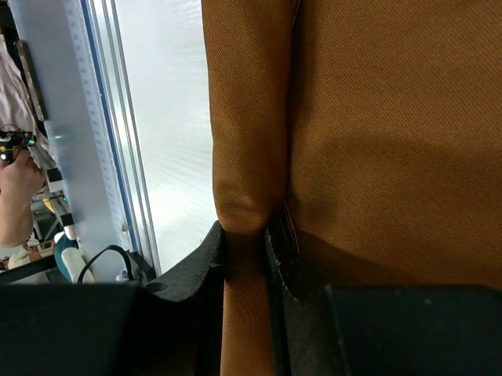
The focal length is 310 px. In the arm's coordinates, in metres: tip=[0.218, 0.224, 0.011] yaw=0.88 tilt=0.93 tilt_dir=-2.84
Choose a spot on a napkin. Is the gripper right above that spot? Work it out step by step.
Napkin: pixel (245, 227)
Spot straight below the gripper: (261, 223)
Error right in the image ≈ 0.013 m (measured parallel to the ground, though from here the point appears left of the landing spot)
Error up in the image ≈ 0.013 m
Image right, in the arm's axes = (cos(yaw), sin(yaw)) = (cos(0.88), sin(0.88)) = (0.637, 0.771)
Image up, in the arm's axes = (-sin(yaw), cos(yaw)) = (-0.771, 0.637)
Move = error right × image right + error up × image up = 0.013 × (0.637, 0.771) + 0.013 × (-0.771, 0.637) = (-0.002, 0.018) m
Target = tip + move = (0.218, 0.224) + (-0.002, 0.018) = (0.216, 0.242) m
Length of the move = √((-0.002)² + 0.018²) = 0.018 m
Lined up (within 0.02 m)? 0.018 < 0.02, so yes
